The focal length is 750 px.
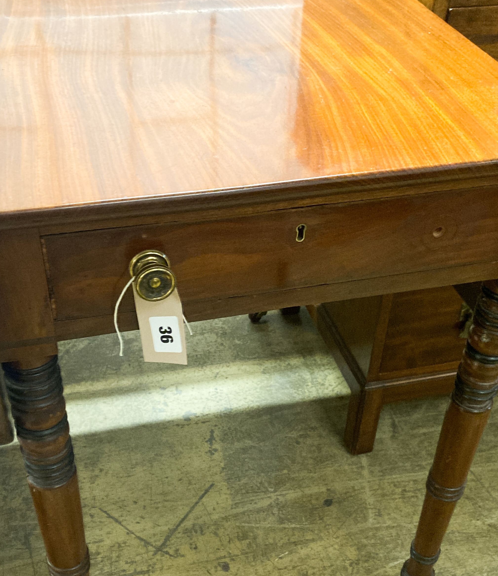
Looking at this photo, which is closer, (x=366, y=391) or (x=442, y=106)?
(x=442, y=106)

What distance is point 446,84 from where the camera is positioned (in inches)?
36.3

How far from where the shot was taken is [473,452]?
1081 millimetres

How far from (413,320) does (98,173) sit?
2.68ft

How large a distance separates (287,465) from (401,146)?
0.88m

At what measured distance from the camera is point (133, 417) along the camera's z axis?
63.4 inches

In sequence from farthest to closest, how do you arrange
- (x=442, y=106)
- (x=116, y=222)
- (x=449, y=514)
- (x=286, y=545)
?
(x=286, y=545)
(x=449, y=514)
(x=442, y=106)
(x=116, y=222)

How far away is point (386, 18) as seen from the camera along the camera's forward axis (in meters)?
1.10

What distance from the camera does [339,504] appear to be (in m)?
1.43

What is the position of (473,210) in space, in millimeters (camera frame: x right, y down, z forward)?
(250, -86, 830)

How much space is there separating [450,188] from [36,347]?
0.47 metres

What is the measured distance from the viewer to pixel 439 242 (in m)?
0.84

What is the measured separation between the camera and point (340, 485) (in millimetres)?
1472

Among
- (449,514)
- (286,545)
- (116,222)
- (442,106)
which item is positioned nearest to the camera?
(116,222)

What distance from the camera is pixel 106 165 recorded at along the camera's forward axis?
75cm

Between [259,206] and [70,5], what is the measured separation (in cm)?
55

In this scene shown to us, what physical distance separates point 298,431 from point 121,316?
34.2 inches

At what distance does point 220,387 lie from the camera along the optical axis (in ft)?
5.55

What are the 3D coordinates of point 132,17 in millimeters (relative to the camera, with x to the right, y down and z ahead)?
(-163, -380, 1066)

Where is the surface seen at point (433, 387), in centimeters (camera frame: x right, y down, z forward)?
(39, 21, 155)

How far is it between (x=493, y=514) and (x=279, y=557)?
1.41 feet

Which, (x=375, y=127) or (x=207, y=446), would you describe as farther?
(x=207, y=446)

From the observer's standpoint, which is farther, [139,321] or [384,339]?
[384,339]
